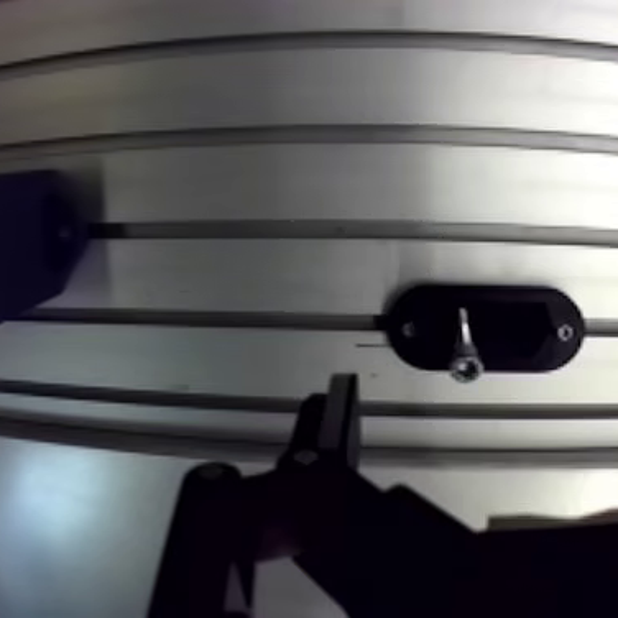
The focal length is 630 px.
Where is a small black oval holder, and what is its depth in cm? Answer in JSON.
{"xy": [523, 327], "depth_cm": 31.7}
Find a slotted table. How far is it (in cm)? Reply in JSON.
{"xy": [531, 183], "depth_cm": 31.7}
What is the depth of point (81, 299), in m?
0.34
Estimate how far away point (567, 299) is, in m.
0.32
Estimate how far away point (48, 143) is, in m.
0.32
